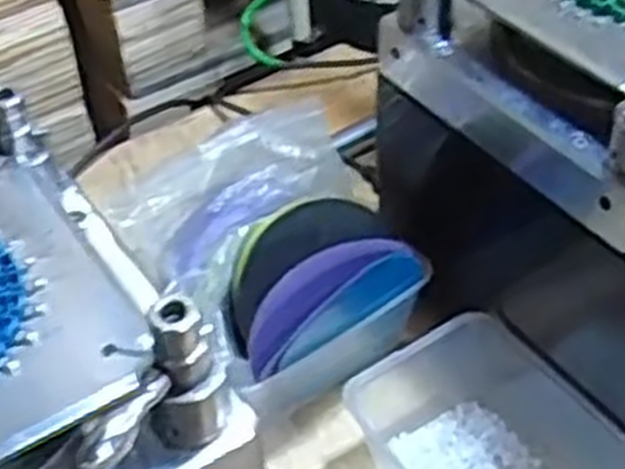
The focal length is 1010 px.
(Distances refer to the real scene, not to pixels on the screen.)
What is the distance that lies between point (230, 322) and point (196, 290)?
31 mm

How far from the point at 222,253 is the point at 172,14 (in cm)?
40.5

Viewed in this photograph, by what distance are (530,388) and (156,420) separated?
1.039 ft

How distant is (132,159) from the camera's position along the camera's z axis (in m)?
0.92

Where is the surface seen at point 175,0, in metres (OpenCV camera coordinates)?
(-0.136, -0.233, 0.999)

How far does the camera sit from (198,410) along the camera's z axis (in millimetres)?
410

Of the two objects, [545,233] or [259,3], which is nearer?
[545,233]

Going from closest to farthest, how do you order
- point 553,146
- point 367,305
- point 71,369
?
point 71,369 → point 553,146 → point 367,305

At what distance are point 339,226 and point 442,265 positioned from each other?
0.288ft

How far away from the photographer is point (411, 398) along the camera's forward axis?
706 millimetres

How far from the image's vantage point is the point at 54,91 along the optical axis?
3.314 feet

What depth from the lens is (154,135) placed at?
36.68 inches

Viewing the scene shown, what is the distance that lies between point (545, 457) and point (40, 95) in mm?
612

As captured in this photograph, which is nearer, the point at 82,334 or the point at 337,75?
the point at 82,334

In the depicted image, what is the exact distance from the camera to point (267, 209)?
0.71 meters

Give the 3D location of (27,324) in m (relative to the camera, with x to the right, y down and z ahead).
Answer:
(-0.117, 0.037, 0.412)

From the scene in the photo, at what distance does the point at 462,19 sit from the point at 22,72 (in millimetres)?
515

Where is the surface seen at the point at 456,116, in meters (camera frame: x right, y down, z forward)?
(0.085, -0.070, 0.607)

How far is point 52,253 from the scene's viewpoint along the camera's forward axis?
17.62 inches

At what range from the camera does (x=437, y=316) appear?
74.5cm

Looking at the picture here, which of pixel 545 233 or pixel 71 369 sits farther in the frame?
pixel 545 233

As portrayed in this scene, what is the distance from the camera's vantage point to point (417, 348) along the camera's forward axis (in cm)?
67.6

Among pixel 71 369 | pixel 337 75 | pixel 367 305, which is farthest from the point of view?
pixel 337 75
